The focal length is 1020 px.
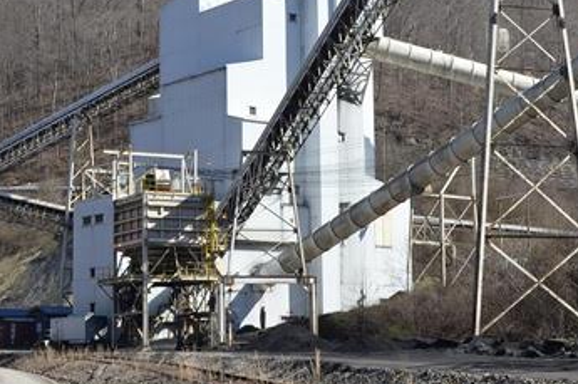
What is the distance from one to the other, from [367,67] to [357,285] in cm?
1008

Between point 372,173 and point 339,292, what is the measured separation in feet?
20.0

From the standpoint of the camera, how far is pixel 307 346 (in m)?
34.0

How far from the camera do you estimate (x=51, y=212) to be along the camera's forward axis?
2286 inches

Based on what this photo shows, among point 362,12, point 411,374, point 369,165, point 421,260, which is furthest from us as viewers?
point 421,260

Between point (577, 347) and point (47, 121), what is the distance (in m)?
42.7

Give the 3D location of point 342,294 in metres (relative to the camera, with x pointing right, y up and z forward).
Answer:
(2.46, -4.68, 46.78)

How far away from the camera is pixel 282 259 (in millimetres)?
42577

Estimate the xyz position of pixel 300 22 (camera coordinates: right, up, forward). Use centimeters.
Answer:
(58, 828, 4945)

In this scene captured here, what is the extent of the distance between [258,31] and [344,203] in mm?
9254

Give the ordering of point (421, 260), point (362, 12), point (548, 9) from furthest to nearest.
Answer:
point (421, 260) → point (362, 12) → point (548, 9)

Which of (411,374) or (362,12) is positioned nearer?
(411,374)

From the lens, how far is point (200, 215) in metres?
41.2

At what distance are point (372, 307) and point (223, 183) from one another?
8.50 metres

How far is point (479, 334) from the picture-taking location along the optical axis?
77.9ft

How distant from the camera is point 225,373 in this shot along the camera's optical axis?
23.1 metres

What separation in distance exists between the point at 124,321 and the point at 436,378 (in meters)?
28.3

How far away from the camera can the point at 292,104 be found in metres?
35.2

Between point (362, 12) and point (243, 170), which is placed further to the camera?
point (243, 170)

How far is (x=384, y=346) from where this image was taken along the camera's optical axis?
30.1 m

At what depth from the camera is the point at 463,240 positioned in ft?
201

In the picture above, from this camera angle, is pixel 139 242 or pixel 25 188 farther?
pixel 25 188

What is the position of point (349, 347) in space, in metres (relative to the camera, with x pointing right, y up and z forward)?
(1.82, -4.67, 30.69)
